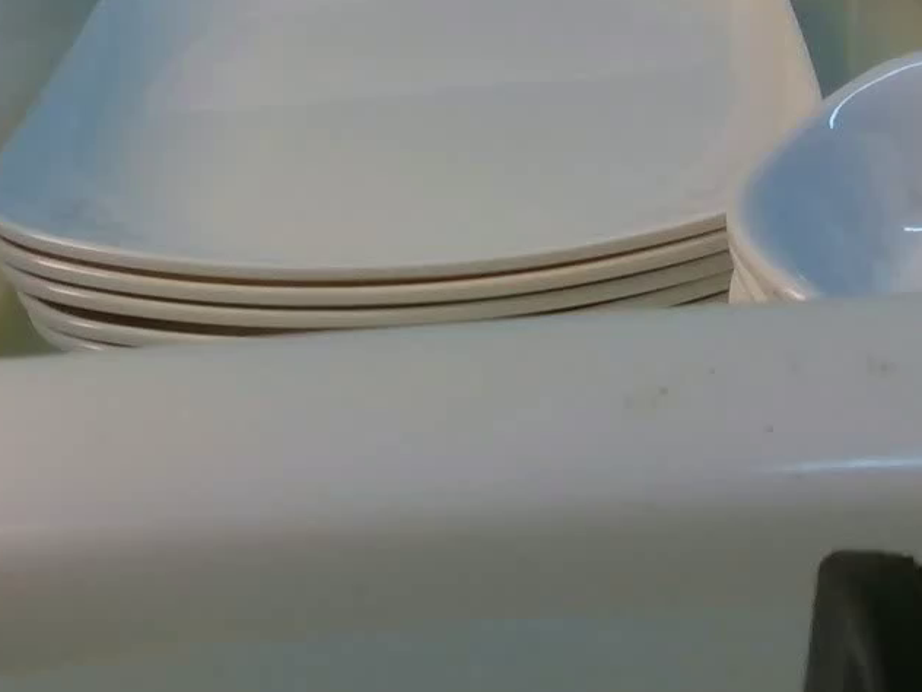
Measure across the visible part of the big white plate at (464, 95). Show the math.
True span ~ 23.6 cm
Edges: (25, 121), (808, 64)
Span in the image = sqrt((808 - 25)**2 + (121 - 64)**2) = 785 px
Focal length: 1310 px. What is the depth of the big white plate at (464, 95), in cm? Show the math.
Distance from the camera = focal length * true span / span in the image = 1310 * 23.6 / 785 = 39.4 cm
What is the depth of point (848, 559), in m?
0.11
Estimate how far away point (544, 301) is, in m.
0.33
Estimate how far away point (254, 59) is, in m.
0.45
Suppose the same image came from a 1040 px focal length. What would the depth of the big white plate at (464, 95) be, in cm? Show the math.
Distance from the camera = focal length * true span / span in the image = 1040 * 23.6 / 785 = 31.3 cm
